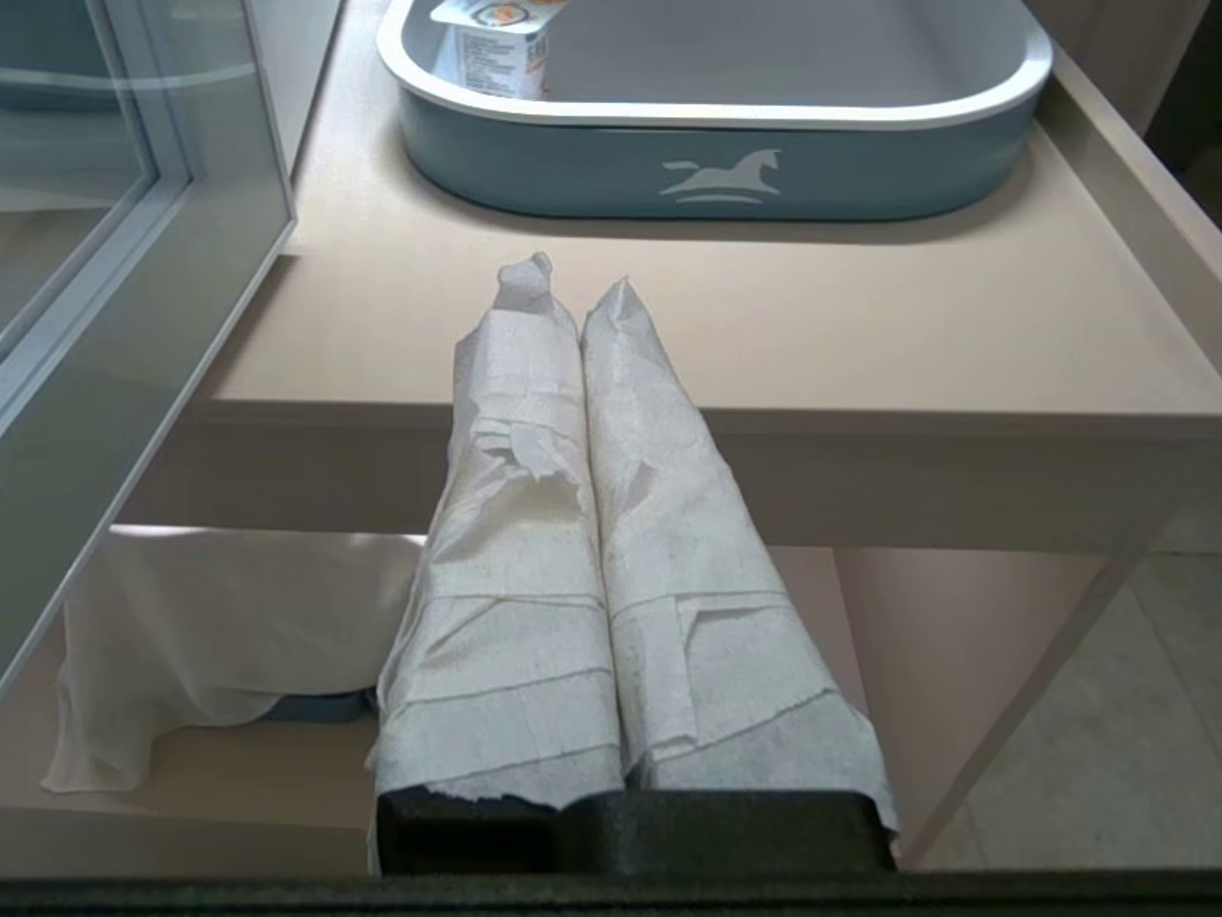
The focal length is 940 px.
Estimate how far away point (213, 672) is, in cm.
74.6
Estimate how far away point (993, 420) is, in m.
0.378
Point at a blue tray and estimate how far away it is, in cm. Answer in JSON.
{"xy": [724, 157], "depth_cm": 44.3}
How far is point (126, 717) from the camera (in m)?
0.773
